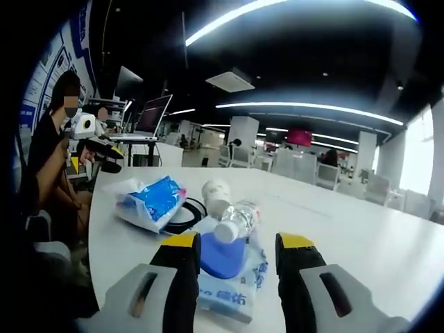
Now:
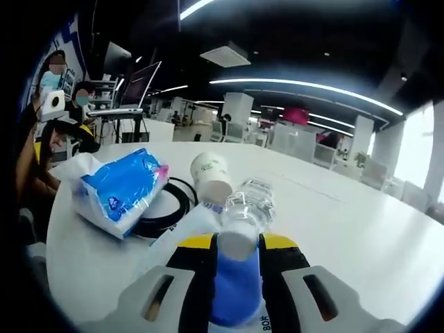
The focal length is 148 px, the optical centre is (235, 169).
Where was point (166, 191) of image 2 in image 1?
[184, 207]
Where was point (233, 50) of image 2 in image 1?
[237, 75]
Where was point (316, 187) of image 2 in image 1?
[308, 205]
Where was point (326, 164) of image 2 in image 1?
[330, 184]
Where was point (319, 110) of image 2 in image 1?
[322, 130]
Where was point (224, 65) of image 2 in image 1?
[229, 90]
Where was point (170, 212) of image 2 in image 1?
[187, 220]
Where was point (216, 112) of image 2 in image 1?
[222, 135]
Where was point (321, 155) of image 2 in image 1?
[325, 174]
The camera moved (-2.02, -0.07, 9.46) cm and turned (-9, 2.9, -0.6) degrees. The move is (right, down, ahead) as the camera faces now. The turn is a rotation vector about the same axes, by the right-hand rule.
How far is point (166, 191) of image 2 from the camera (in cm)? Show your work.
In image 1: (184, 207)
Lens distortion: too large to triangulate
Depth ≈ 23.6 cm
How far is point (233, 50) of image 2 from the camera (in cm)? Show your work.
In image 1: (237, 75)
Lens distortion: too large to triangulate
Depth ≈ 231.1 cm
